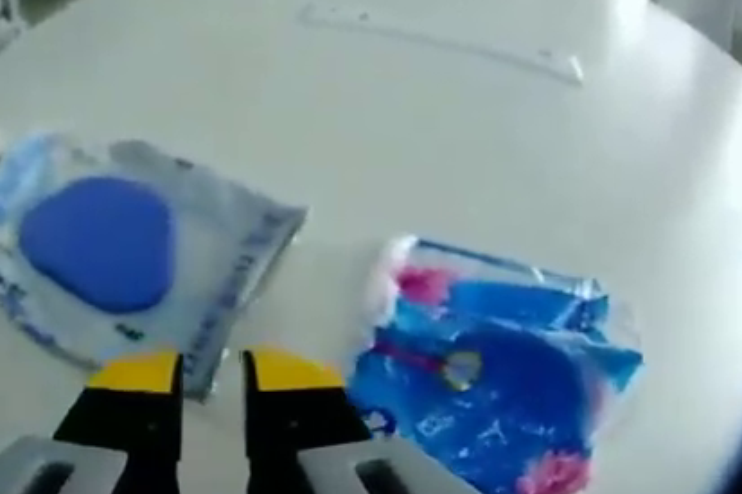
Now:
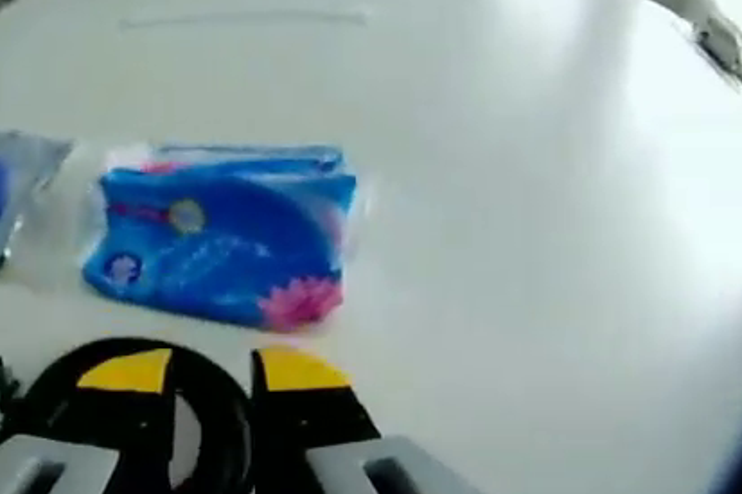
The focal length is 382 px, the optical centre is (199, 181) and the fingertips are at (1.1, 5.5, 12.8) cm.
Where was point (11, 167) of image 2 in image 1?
[179, 214]
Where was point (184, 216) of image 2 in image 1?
[458, 368]
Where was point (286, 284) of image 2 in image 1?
[540, 457]
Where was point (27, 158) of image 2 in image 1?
[207, 206]
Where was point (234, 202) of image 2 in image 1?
[512, 353]
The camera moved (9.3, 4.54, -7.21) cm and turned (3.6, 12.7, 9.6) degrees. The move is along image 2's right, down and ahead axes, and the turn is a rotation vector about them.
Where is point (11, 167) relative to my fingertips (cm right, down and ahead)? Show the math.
Same point in image 1: (179, 214)
Lens distortion: too large to triangulate
Estimated depth: about 26.3 cm
Right of the camera: about -14.2 cm
Down from the camera: about -1.0 cm
Offset = (right, down, depth) - fingertips = (-14.2, -1.0, 26.3) - (1.1, 5.5, 12.8) = (-15.3, -6.5, 13.5) cm
Is that point where the fingertips would close? no
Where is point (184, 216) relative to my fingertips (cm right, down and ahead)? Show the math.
Same point in image 1: (458, 368)
Lens distortion: too large to triangulate
Estimated depth: about 19.7 cm
Right of the camera = (x - centre x) * depth / focal length = (184 - 199) * 19.7 / 382 = -0.8 cm
Down from the camera = (y - centre y) * depth / focal length = (216 - 181) * 19.7 / 382 = 1.8 cm
Offset = (right, down, depth) - fingertips = (-0.8, 1.8, 19.7) - (1.1, 5.5, 12.8) = (-1.9, -3.7, 6.9) cm
Is that point where the fingertips would close? no
